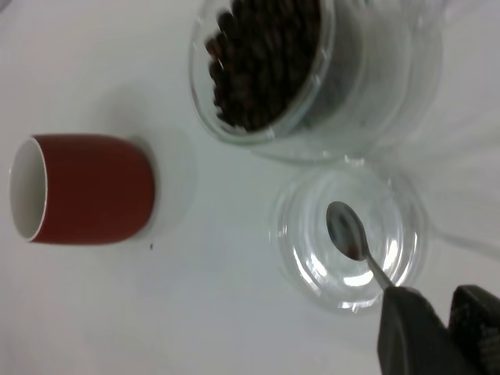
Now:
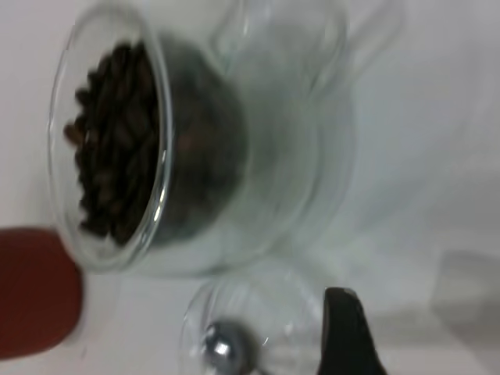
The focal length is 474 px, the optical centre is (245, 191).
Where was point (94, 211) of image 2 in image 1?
[228, 106]
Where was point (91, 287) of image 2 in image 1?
[164, 190]
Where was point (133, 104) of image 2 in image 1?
[271, 25]
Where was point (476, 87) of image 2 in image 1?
out of view
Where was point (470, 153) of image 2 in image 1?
out of view
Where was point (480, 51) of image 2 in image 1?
out of view
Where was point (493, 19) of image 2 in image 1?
out of view
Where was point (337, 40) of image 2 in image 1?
out of view
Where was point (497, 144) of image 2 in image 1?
out of view
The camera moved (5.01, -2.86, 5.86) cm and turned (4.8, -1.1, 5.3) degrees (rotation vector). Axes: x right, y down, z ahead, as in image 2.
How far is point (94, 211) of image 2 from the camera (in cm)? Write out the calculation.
Match in image 1: (228, 106)
Lens distortion: small
With the camera's turn undone = (228, 106) rotated by (-4.8, 1.1, -5.3) degrees = (231, 148)
Parallax in x = 231 - 94 = 137 px
Pixels from centre = 231 - 245 = -14 px
Depth = (focal length * move right - pixels from centre * move ahead) / parallax = (474 * 5.01 - (-14) * 5.86) / 137 = (2374.74 - (-82.04)) / 137 = 2456.78 / 137 = 17.9 cm
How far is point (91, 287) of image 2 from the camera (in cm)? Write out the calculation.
Match in image 1: (164, 190)
Lens distortion: small
With the camera's turn undone = (164, 190) rotated by (-4.8, 1.1, -5.3) degrees = (175, 237)
Parallax in x = 175 - 91 = 84 px
Pixels from centre = 175 - 245 = -70 px
Depth = (focal length * move right - pixels from centre * move ahead) / parallax = (474 * 5.01 - (-70) * 5.86) / 84 = (2374.74 - (-410.2)) / 84 = 2784.94 / 84 = 33.2 cm
